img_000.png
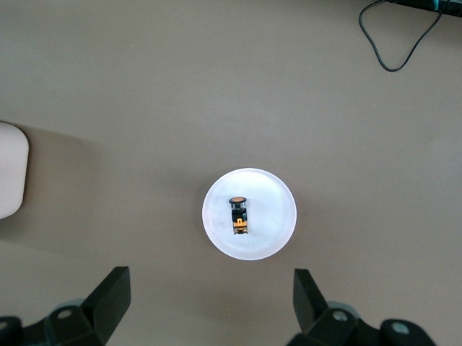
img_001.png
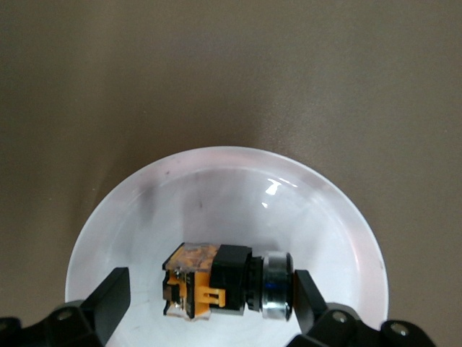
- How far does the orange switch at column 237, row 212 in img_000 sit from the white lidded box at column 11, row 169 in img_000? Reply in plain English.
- Somewhere around 446 mm.
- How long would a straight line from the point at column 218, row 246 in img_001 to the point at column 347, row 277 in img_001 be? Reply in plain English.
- The distance is about 81 mm.
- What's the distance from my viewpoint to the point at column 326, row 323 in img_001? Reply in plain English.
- Roughly 101 mm.
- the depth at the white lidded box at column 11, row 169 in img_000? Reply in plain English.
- Estimated at 536 mm.
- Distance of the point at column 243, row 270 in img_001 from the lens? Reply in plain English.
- Around 144 mm.
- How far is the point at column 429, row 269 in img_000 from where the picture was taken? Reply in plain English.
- It's 552 mm away.
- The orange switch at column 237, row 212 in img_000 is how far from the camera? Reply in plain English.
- Looks like 533 mm.
